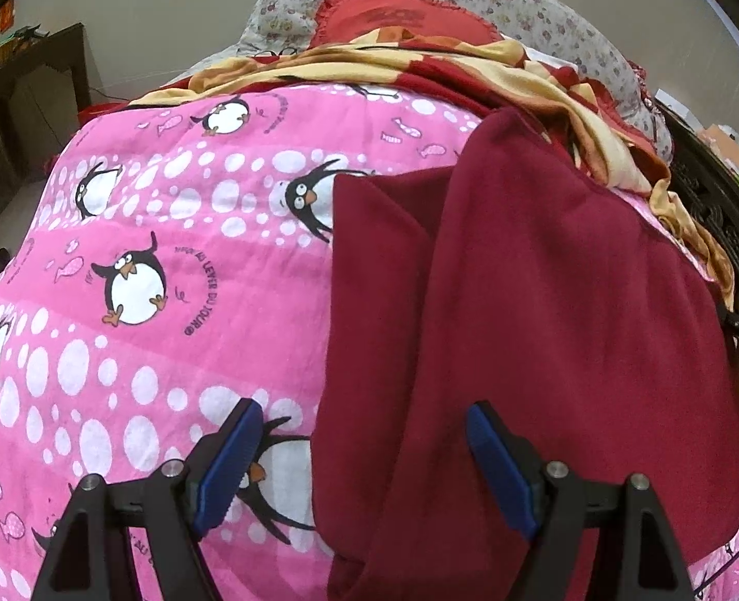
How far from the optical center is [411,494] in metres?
0.095

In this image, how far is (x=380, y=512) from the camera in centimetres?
9.4

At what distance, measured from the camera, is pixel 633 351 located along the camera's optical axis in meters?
0.119

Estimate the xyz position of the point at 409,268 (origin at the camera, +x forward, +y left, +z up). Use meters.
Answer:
(0.131, -0.017, 0.013)

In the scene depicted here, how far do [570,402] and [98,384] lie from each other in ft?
0.659

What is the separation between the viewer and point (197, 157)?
0.163 metres

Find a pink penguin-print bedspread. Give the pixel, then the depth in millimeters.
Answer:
(133, 276), 124 millimeters

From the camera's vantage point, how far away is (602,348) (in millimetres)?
124

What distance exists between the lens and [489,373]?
11.4cm

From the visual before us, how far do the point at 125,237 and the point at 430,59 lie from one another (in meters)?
0.324

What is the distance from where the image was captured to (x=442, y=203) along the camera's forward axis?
15.1 centimetres

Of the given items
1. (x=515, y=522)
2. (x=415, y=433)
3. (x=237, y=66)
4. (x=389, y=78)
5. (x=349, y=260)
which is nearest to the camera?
(x=515, y=522)

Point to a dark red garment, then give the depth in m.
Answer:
(542, 328), 0.121 m

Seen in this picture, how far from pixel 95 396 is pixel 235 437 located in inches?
2.91

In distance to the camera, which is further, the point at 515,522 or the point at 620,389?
the point at 620,389

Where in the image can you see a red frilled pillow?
[402,17]

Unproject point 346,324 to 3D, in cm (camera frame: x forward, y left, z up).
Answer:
(12.0, 0.9, -0.9)

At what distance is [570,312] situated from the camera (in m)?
0.130

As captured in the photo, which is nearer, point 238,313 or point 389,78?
point 238,313

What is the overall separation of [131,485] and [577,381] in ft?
0.557
